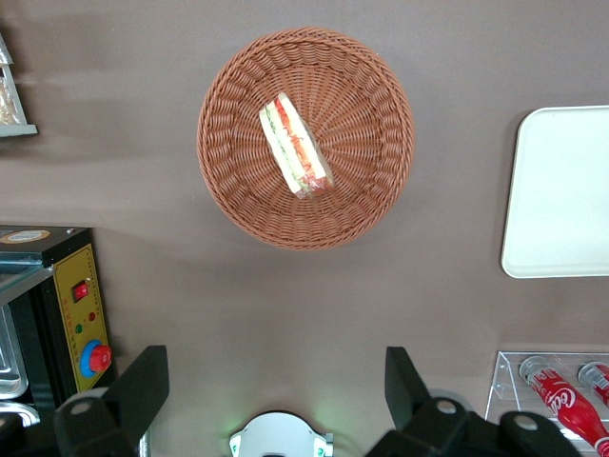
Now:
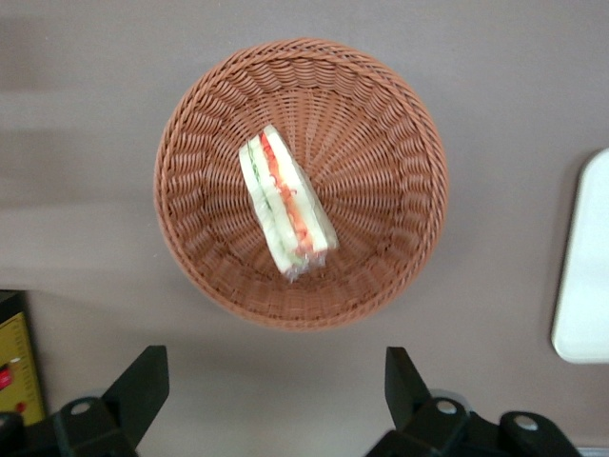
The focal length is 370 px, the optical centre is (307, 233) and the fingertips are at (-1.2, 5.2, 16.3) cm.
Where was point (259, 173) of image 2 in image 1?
[275, 127]
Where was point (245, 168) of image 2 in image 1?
[264, 124]
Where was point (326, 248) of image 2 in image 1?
[324, 177]
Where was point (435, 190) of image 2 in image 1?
[404, 140]
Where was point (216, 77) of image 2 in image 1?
[244, 56]
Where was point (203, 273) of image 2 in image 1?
[233, 206]
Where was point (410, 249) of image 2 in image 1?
[388, 186]
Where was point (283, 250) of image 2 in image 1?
[294, 178]
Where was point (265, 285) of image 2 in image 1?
[278, 217]
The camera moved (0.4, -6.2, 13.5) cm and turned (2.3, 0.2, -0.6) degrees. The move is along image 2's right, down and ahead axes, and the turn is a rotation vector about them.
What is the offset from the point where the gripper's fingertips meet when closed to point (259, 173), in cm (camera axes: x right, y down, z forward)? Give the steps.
In image 1: (275, 127)
Lens distortion: small
With the camera's turn undone = (275, 127) rotated by (-2.3, -0.2, 0.6) degrees = (275, 143)
Disparity in y = 143 - 173 = -30 px
Pixels from centre = 143 - 233 = -90 px
Depth = (focal length × move down - pixels from centre × move ahead) / disparity = (370 × (-6.2) - (-90) × 13.5) / (-30) = (-2294 - (-1215)) / (-30) = -1079 / (-30) = 36.0 cm
Right of the camera = (x - centre x) × depth / focal length = (259 - 307) × 36.0 / 370 = -4.7 cm
Down from the camera = (y - centre y) × depth / focal length = (173 - 233) × 36.0 / 370 = -5.8 cm
From the fingertips = (right, down, depth) - fingertips = (-4.7, -5.8, 36.0) - (-1.2, 5.2, 16.3) = (-3.5, -11.0, 19.7) cm
Is that point where the fingertips would close? no
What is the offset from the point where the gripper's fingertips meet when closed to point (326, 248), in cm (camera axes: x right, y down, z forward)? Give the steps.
In image 1: (324, 177)
Lens distortion: small
With the camera's turn undone = (324, 177) rotated by (-2.3, -0.2, 0.6) degrees = (323, 192)
Disparity in y = 192 - 248 = -56 px
Pixels from centre = 192 - 233 = -41 px
Depth = (focal length × move down - pixels from centre × move ahead) / disparity = (370 × (-6.2) - (-41) × 13.5) / (-56) = (-2294 - (-553.5)) / (-56) = -1740.5 / (-56) = 31.1 cm
Right of the camera = (x - centre x) × depth / focal length = (326 - 307) × 31.1 / 370 = 1.6 cm
Down from the camera = (y - centre y) × depth / focal length = (248 - 233) × 31.1 / 370 = 1.3 cm
From the fingertips = (right, down, depth) - fingertips = (1.6, 1.3, 31.1) - (-1.2, 5.2, 16.3) = (2.8, -3.9, 14.8) cm
Is that point where the fingertips would close? no
